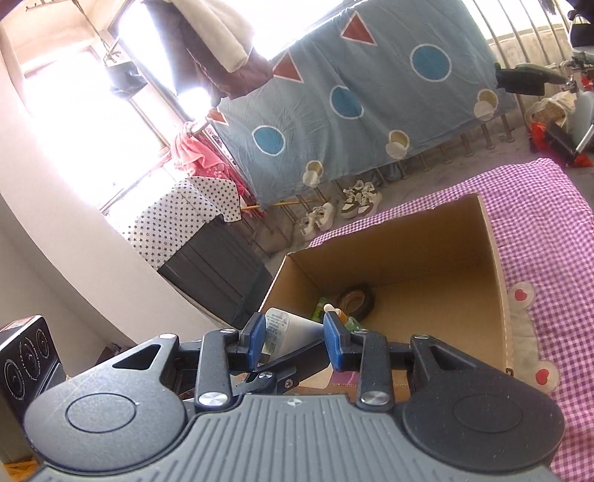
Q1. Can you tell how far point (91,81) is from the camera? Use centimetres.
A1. About 141.7 cm.

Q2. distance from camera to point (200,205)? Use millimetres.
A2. Close to 1236 mm.

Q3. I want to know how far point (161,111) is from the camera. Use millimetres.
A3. The camera is 1849 mm from point (161,111).

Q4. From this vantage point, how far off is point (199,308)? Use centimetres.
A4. Point (199,308) sits about 119.3 cm away.

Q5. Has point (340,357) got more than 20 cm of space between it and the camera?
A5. No

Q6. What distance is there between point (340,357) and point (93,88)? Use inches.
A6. It's about 97.2 in.

